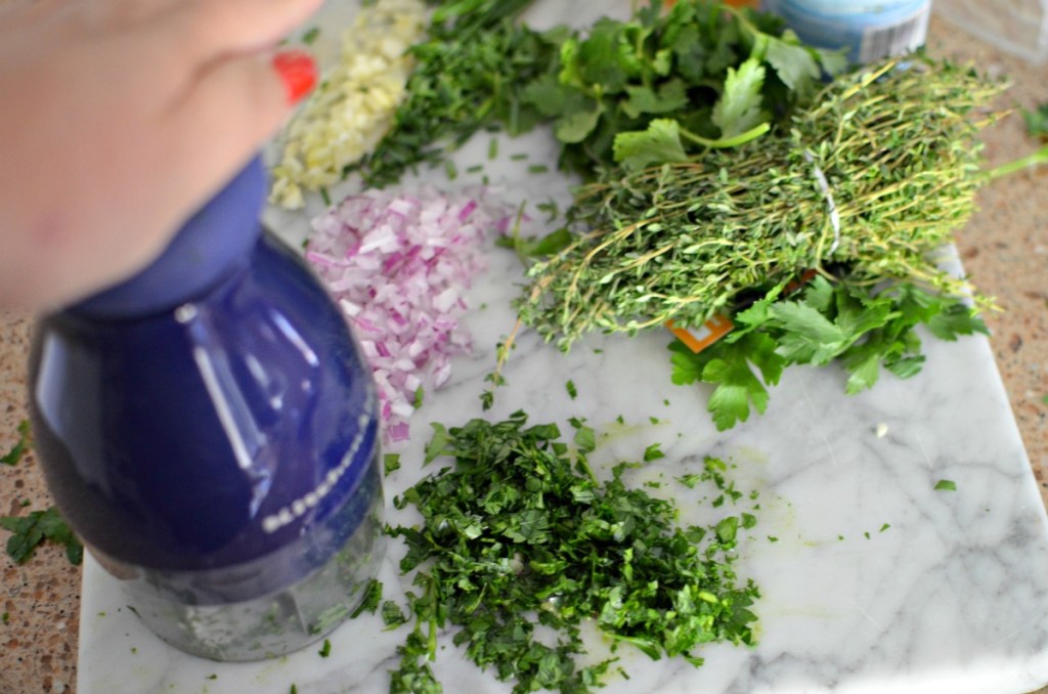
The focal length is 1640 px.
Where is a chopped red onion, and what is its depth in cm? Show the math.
Pixel: (404, 284)
Opposite edges: (394, 446), (406, 196)
Size in pixels = sqrt((406 - 394)^2 + (446 - 196)^2) = 250 px
Physical size ≈ 8.8 cm
Distance = focal length * physical size / size in pixels = 1640 * 8.8 / 250 = 57.7 cm
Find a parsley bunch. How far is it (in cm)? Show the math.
Pixel: (821, 340)
Opposite edges: (672, 378), (965, 305)
Size in pixels = sqrt((965 - 672)^2 + (378 - 305)^2) = 302 px
Physical size ≈ 10.1 cm
Distance = focal length * physical size / size in pixels = 1640 * 10.1 / 302 = 54.8 cm
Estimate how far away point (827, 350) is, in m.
0.55
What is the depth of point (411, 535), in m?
0.52
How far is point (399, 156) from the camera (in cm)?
61.8
